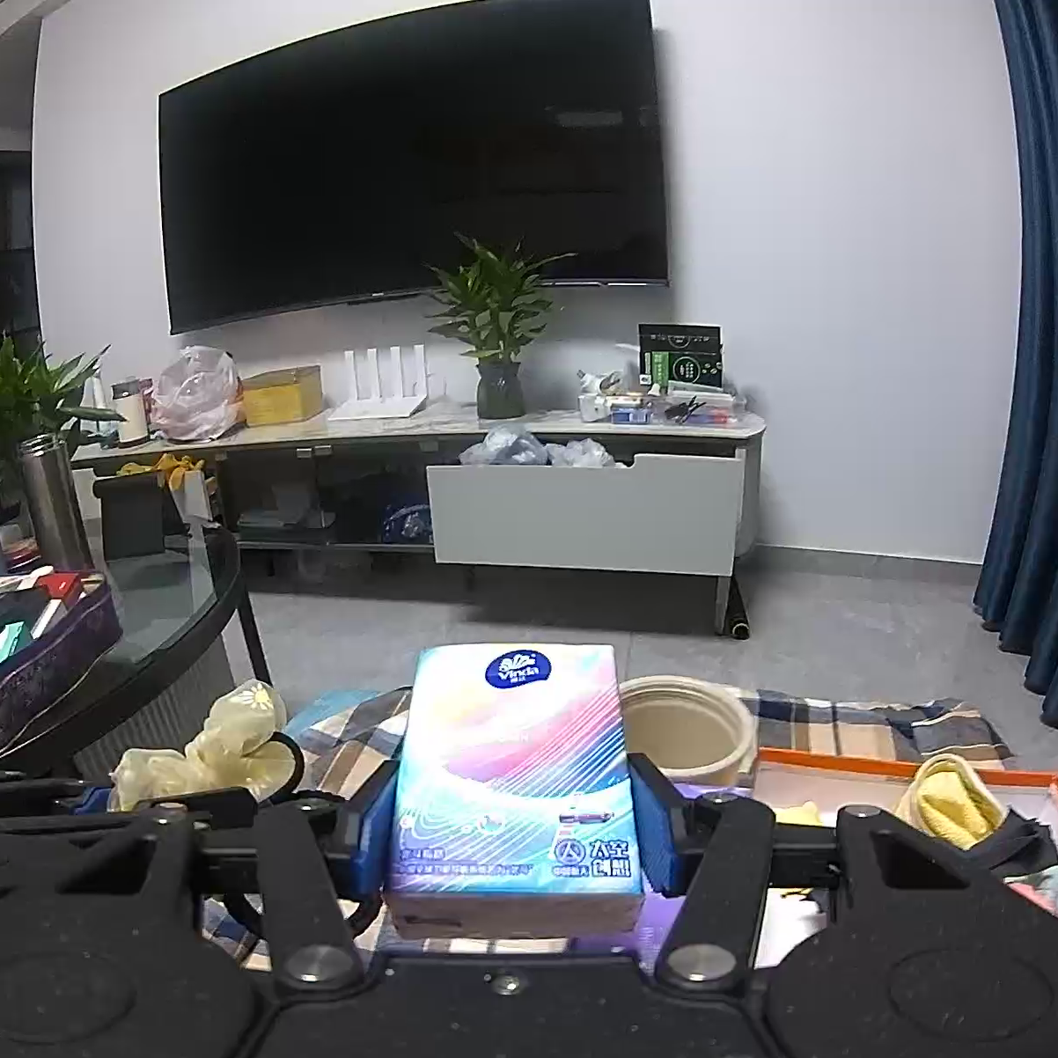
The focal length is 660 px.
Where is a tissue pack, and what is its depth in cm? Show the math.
Position in the image: (510, 774)
Endpoints: (395, 795), (631, 787)
Size in pixels = √((631 - 395)² + (795 - 787)²) = 236 px
Actual size ≈ 4.6 cm
Distance = focal length · actual size / size in pixels = 660 · 4.6 / 236 = 12.9 cm
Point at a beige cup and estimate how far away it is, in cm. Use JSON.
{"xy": [691, 730], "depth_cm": 37.2}
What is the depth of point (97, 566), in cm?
75.1
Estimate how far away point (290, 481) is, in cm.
153.2
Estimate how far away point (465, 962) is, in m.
0.058
